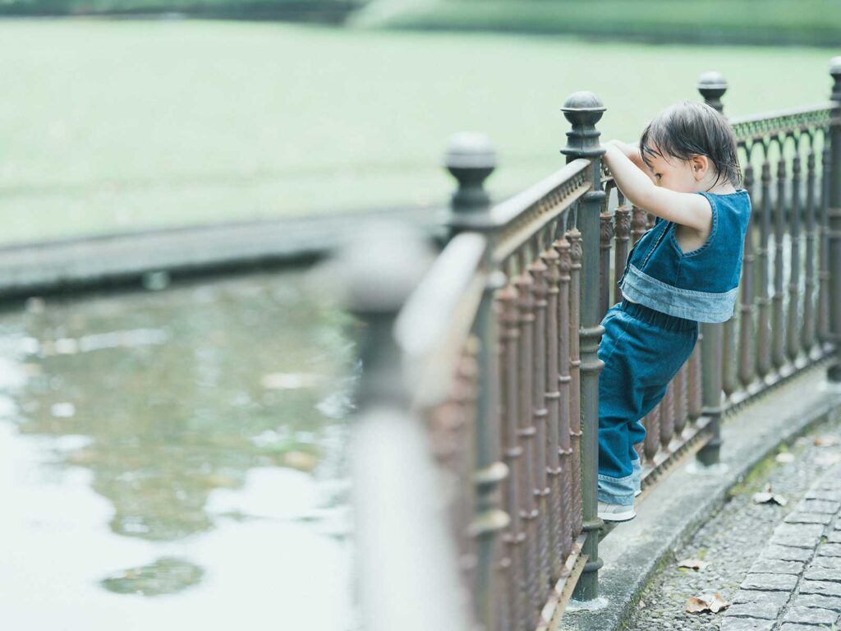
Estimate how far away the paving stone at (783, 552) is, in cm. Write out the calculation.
Edge pixels: (761, 551), (811, 556)
True size ≈ 15.2 cm
Size in the image = √((811 − 761)² + (556 − 551)²) = 50 px
Focal length ≈ 2690 px
Distance from the camera = focal length × true size / size in the image = 2690 × 15.2 / 50 = 817.8 cm
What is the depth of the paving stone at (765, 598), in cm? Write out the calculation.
Edge pixels: (734, 597), (789, 598)
True size ≈ 15.4 cm
Size in the image = √((789 − 734)² + (598 − 597)²) = 55 px
Distance from the camera = focal length × true size / size in the image = 2690 × 15.4 / 55 = 753.2 cm
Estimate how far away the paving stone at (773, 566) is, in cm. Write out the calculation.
Edge pixels: (752, 566), (804, 568)
True size ≈ 15.3 cm
Size in the image = √((804 − 752)² + (568 − 566)²) = 52 px
Distance from the camera = focal length × true size / size in the image = 2690 × 15.3 / 52 = 791.5 cm
